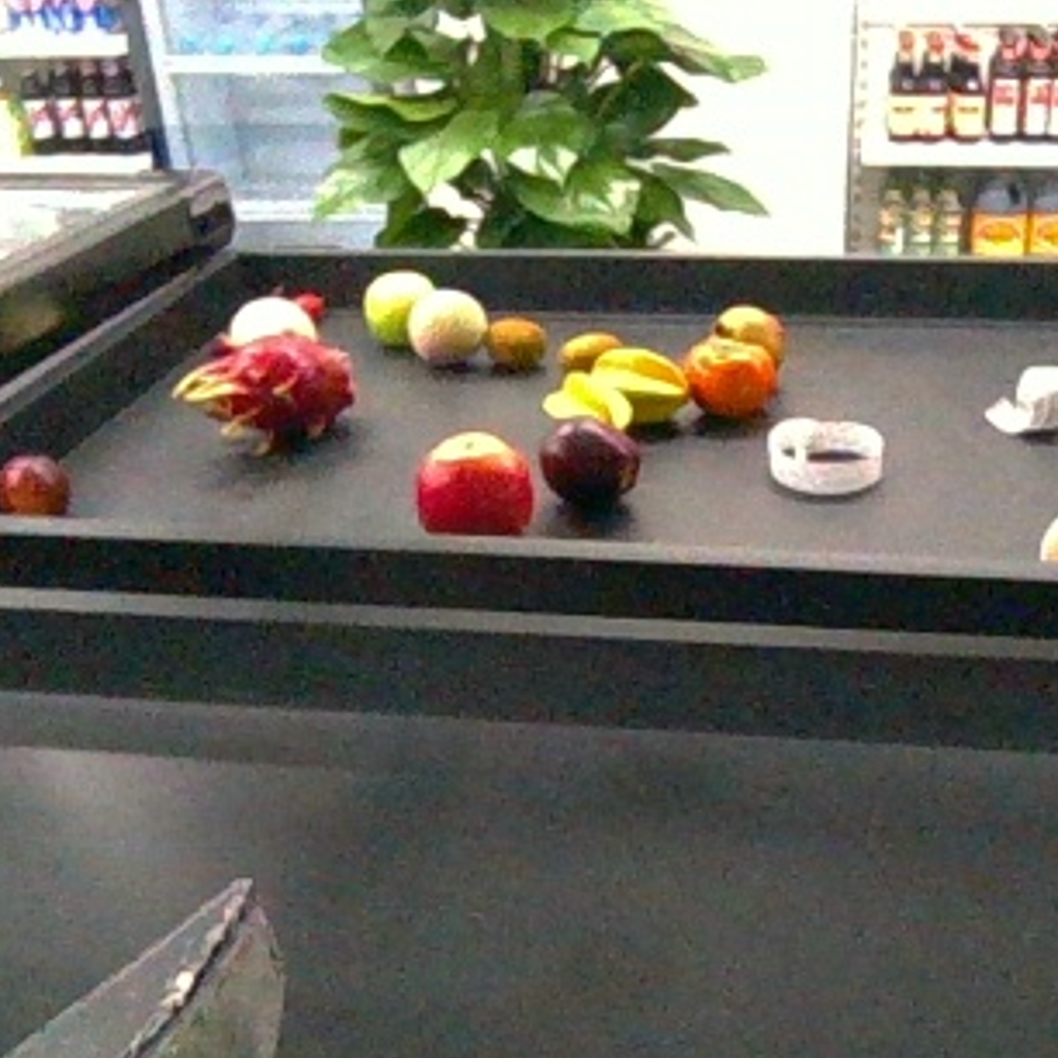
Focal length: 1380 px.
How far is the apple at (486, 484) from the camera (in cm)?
107.7
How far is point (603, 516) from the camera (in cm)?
114.4
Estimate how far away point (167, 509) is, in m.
1.165
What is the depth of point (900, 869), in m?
0.772
